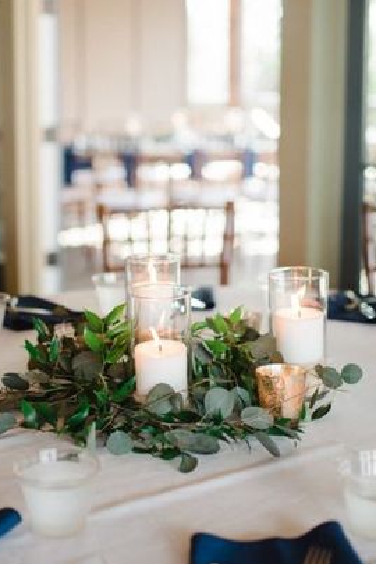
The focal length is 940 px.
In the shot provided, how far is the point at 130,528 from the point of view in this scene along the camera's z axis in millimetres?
1153

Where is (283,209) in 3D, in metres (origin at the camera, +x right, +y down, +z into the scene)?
(0.37, -0.28, 3.61)

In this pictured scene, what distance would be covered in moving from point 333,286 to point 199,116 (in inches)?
369

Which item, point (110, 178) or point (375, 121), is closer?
point (375, 121)

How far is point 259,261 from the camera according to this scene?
6.89m

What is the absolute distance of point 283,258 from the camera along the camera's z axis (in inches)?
144

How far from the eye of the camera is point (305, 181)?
352cm

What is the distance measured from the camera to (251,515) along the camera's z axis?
3.91 ft

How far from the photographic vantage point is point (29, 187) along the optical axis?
4.82 metres

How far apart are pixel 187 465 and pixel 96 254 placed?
560 centimetres

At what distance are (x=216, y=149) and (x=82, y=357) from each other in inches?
241

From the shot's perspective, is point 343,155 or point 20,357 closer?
point 20,357

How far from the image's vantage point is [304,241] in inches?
140

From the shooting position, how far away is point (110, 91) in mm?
9241

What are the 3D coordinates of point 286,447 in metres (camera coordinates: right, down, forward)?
(0.14, 0.24, 1.40)

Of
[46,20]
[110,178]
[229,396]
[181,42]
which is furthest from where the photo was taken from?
[181,42]

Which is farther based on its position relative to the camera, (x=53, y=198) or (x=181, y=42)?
(x=181, y=42)

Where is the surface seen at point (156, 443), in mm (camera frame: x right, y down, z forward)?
(-46, 234, 1376)

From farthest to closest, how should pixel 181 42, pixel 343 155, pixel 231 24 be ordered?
1. pixel 231 24
2. pixel 181 42
3. pixel 343 155

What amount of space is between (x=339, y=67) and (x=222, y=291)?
1.50m

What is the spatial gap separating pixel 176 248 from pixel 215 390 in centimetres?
525

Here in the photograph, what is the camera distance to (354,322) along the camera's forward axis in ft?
6.96

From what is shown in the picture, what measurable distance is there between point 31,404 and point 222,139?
7371 millimetres
